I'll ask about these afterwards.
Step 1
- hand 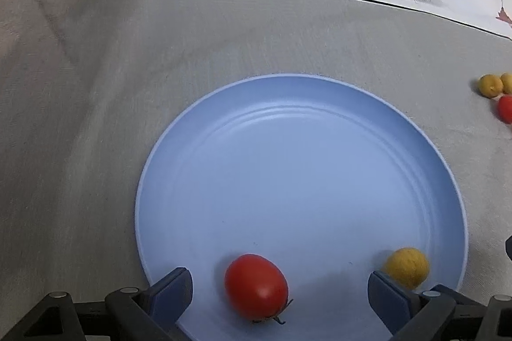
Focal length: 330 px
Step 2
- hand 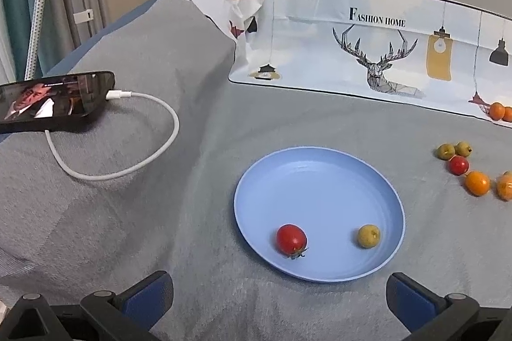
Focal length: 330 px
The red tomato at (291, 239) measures 3.5 cm across.
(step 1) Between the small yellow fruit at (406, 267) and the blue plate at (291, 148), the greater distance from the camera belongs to the blue plate.
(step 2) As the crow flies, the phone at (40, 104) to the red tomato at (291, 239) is 27.6 cm.
